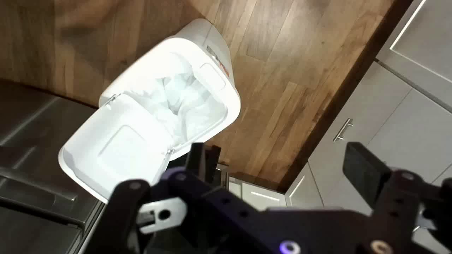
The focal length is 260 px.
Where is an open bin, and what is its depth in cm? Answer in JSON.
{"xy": [231, 102], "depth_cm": 75.1}
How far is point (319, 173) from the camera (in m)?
1.294
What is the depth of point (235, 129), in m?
1.479
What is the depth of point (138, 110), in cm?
83.9
